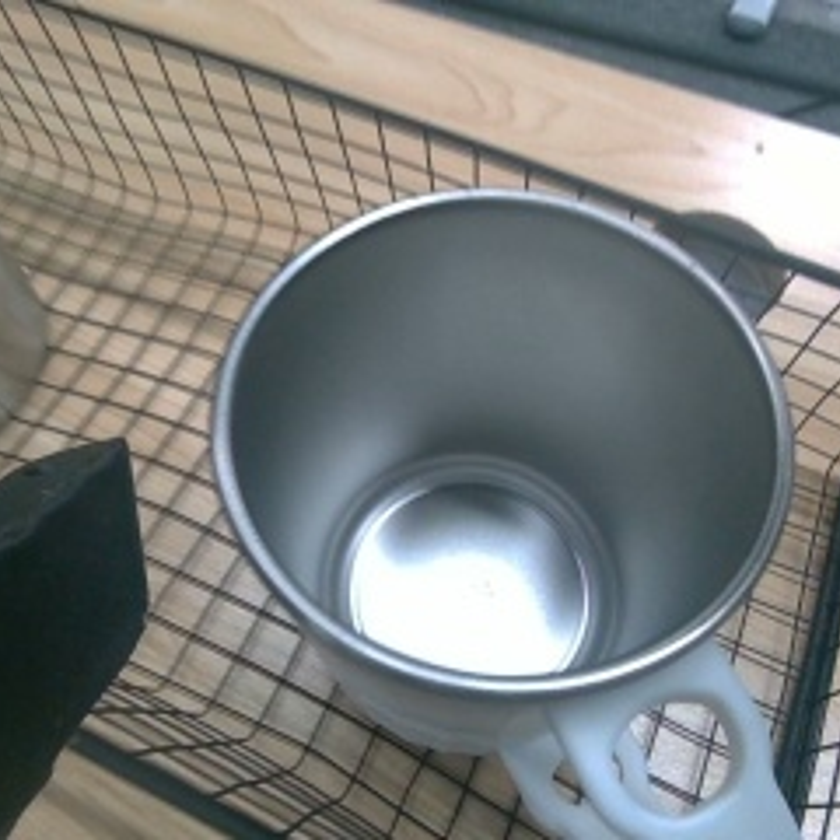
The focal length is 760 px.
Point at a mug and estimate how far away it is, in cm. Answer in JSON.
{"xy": [502, 449], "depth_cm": 20.0}
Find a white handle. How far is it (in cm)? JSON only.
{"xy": [589, 743], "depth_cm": 10.0}
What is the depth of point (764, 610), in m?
0.203
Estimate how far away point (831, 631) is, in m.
0.199
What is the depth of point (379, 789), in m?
0.181
